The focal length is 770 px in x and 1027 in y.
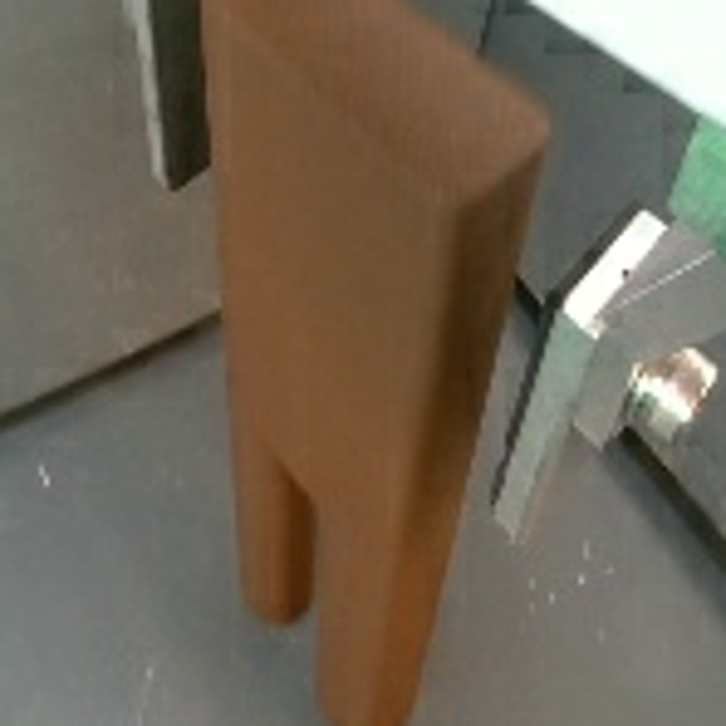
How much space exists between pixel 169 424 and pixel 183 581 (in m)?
0.050

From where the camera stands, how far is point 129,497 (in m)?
0.255

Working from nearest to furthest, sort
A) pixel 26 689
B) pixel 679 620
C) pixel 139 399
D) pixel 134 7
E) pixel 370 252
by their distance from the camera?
1. pixel 370 252
2. pixel 134 7
3. pixel 26 689
4. pixel 679 620
5. pixel 139 399

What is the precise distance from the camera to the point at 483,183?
107 millimetres

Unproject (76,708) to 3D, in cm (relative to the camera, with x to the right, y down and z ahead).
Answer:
(-8.5, 7.7, 21.6)

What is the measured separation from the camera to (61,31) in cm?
26.3

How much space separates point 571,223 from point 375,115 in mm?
204

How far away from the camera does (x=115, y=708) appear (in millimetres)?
217

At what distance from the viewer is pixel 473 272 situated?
4.49 inches

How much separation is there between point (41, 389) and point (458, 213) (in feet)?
0.668

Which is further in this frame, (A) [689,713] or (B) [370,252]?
(A) [689,713]

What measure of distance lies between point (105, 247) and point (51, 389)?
4.3 centimetres

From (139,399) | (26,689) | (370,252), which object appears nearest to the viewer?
(370,252)

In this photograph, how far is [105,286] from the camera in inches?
10.74

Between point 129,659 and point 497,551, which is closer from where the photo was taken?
point 129,659

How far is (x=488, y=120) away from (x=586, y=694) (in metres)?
0.164

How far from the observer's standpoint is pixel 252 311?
157 mm

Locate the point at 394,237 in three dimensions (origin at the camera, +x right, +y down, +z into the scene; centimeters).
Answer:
(0.4, -1.3, 11.4)

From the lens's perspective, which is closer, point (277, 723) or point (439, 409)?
point (439, 409)

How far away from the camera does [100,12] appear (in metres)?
0.268

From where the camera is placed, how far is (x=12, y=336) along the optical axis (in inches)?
10.19

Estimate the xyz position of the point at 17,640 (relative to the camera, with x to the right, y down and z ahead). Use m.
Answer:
(-0.107, 0.064, 0.225)

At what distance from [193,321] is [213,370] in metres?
0.016
